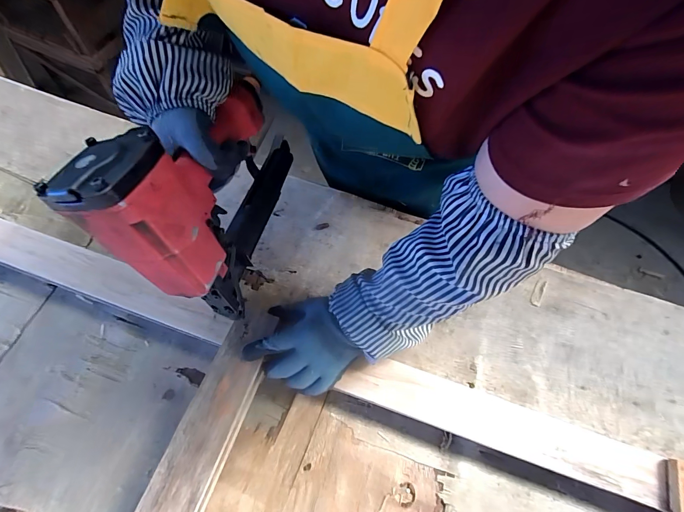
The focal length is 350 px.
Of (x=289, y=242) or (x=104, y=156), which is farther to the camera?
(x=289, y=242)

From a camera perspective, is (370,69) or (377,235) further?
(377,235)

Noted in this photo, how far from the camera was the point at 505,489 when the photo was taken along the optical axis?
43.9 centimetres

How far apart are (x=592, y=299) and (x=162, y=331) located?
2.199ft

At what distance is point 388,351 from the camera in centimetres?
40.8

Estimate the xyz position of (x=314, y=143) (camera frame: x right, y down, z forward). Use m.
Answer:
(-0.050, -0.204, 0.628)

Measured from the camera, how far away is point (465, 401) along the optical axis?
18.73 inches

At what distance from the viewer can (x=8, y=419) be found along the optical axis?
0.460 metres

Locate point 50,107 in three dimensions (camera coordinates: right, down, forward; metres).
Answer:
(-0.562, -0.286, 0.665)

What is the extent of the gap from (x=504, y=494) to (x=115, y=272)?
60.6cm

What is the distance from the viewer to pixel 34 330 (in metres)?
0.508

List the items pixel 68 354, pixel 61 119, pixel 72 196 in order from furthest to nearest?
pixel 61 119
pixel 68 354
pixel 72 196

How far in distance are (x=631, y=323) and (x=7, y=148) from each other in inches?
43.84

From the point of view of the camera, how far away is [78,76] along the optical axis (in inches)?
52.57

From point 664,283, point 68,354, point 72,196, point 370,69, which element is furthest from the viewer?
point 664,283

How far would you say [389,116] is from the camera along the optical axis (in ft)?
0.772

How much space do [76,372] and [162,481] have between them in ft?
0.713

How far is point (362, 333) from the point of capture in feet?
1.316

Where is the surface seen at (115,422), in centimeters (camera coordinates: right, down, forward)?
(-30.2, 22.2, 46.2)

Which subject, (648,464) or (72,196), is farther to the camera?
(648,464)

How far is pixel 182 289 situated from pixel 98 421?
0.935 ft

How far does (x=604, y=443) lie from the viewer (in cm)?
44.1

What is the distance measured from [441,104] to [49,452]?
605 mm
